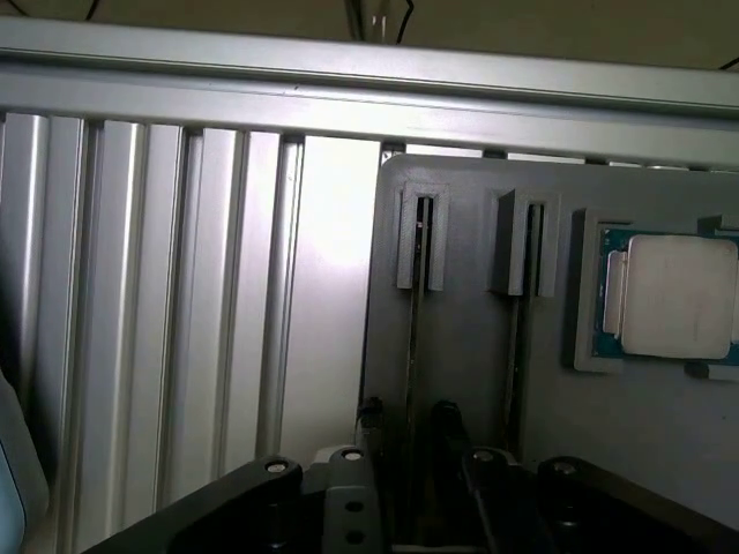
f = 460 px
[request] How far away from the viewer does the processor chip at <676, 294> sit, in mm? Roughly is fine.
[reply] Approximately 156mm
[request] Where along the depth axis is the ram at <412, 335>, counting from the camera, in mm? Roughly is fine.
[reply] Approximately 168mm
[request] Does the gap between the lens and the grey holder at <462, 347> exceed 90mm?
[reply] Yes
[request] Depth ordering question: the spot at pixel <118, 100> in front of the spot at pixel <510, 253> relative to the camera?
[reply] No
